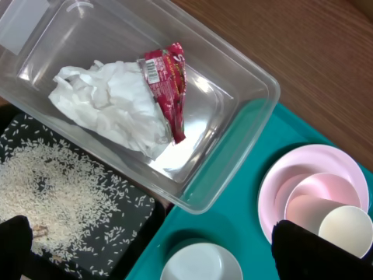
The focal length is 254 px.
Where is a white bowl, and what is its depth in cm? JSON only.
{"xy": [203, 265], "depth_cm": 39.7}
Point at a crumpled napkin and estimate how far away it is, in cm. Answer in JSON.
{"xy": [109, 105], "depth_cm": 34.4}
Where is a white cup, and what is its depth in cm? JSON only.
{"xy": [347, 228], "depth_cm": 31.9}
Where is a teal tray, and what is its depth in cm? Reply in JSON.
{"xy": [230, 210], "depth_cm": 40.1}
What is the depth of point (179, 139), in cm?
35.2
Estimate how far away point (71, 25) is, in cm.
36.4
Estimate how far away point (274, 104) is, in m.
0.29
